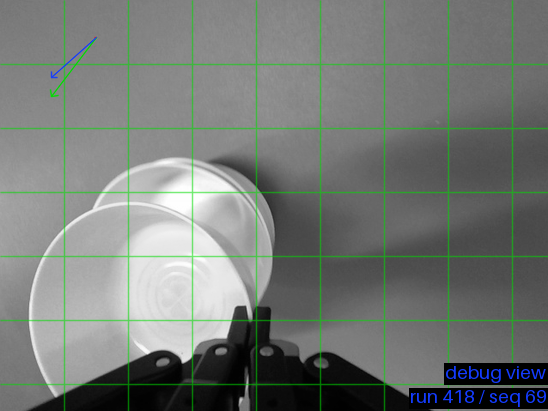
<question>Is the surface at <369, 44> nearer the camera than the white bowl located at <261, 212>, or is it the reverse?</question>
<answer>The surface at <369, 44></answer>
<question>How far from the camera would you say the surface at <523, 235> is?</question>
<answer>~20.3 centimeters</answer>
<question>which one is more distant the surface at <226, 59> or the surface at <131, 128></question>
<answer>The surface at <131, 128></answer>
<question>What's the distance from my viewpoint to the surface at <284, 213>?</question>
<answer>~24.4 centimeters</answer>
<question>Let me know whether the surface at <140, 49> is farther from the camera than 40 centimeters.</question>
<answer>No</answer>
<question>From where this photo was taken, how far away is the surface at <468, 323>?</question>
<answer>~22.7 centimeters</answer>
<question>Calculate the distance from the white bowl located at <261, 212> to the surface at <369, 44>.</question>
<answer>~12.5 centimeters</answer>
